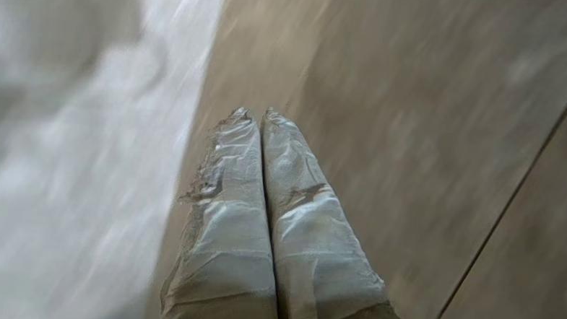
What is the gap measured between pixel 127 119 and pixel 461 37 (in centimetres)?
41.5

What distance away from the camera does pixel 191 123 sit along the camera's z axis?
0.621 meters

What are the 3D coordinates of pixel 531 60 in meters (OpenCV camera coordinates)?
(0.130, -0.053, 0.266)

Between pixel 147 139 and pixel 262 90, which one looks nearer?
pixel 262 90

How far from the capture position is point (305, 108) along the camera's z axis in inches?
16.42

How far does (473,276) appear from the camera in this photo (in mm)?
290

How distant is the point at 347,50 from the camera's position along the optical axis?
0.374m

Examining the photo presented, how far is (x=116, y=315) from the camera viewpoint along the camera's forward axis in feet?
2.572

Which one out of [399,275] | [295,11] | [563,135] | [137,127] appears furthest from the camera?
[137,127]

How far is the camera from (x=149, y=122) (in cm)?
59.0

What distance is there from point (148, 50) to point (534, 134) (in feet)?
1.382

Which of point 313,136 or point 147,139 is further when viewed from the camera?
point 147,139

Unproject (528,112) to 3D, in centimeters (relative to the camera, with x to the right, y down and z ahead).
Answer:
(12.8, -2.5, 26.6)

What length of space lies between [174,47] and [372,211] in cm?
33.5

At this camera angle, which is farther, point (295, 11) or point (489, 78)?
point (295, 11)

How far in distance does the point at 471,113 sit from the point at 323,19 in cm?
16.2

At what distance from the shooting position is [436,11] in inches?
12.15

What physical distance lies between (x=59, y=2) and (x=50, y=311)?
1.626ft

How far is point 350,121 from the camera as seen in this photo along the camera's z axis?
1.207ft

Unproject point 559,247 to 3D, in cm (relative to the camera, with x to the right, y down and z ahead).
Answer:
(13.6, 4.4, 25.4)

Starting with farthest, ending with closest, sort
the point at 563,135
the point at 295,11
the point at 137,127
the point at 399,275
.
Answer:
1. the point at 137,127
2. the point at 295,11
3. the point at 399,275
4. the point at 563,135

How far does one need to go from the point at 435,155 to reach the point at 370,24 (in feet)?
0.368

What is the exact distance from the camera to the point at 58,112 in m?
0.524
